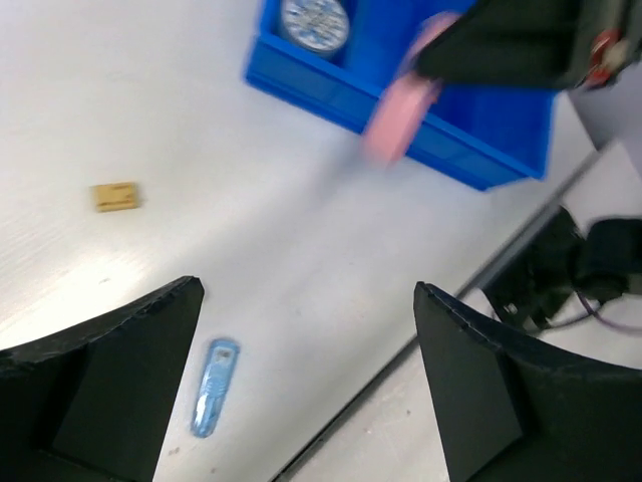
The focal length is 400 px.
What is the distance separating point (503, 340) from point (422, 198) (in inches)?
15.83

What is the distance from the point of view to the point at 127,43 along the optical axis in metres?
0.36

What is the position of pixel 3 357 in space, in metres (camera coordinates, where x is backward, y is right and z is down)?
(-0.072, -0.059, 0.021)

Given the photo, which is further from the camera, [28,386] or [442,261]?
[442,261]

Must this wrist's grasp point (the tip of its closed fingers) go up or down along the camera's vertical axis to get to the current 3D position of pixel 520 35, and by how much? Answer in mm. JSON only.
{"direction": "up", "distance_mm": 115}

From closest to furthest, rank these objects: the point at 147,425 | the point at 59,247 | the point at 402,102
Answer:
the point at 147,425, the point at 402,102, the point at 59,247

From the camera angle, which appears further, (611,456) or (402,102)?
(402,102)

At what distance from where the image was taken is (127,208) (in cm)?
34.1

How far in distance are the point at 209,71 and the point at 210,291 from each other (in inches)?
8.48

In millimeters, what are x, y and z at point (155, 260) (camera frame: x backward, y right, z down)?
(-350, -147, 14)

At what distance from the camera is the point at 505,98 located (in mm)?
506

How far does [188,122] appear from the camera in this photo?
0.37 metres

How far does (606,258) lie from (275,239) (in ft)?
1.13

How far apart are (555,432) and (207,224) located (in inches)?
13.61

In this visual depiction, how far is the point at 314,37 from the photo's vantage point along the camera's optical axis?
35.2 cm

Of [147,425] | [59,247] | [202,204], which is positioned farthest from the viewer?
[202,204]

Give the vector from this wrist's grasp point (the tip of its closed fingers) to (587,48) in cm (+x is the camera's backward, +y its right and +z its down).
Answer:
(-1.6, 11.9, -10.0)

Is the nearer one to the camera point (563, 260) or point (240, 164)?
point (240, 164)

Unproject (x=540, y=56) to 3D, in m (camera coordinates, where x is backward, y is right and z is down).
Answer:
(-0.182, 0.102, -0.088)

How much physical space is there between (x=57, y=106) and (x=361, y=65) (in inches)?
12.25

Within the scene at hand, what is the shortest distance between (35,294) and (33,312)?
0.047ft

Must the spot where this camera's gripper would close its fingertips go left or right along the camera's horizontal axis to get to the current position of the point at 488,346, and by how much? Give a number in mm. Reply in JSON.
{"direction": "right", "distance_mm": 42}

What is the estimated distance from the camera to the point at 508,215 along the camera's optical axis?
529 millimetres

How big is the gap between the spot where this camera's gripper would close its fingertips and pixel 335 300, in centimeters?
27.1

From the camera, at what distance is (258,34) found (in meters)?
0.32

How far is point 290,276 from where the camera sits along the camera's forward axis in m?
0.40

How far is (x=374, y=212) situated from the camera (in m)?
0.45
